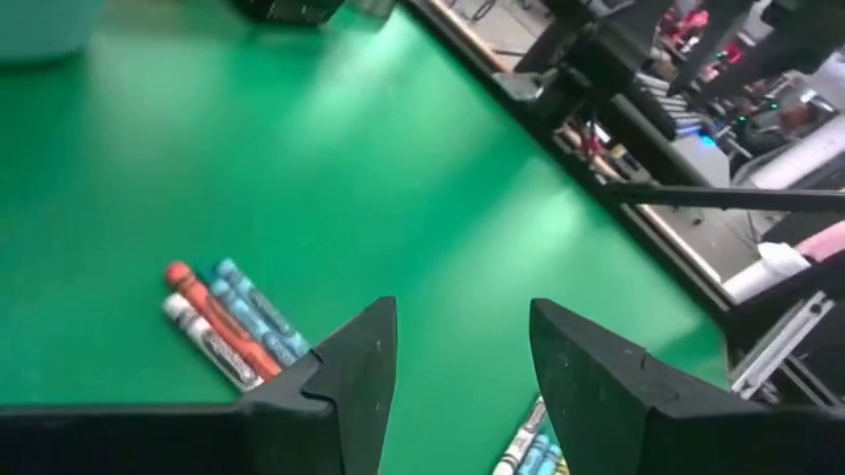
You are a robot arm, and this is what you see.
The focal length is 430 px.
To group a napkin with the blue crayon near 230,272, which side of the photo, left or right, should it be placed on?
Answer:
Left.
If a wipe transition reveals the image starting from the left edge, is the gripper revealed before or after the blue crayon near 230,272?
Answer:
After.
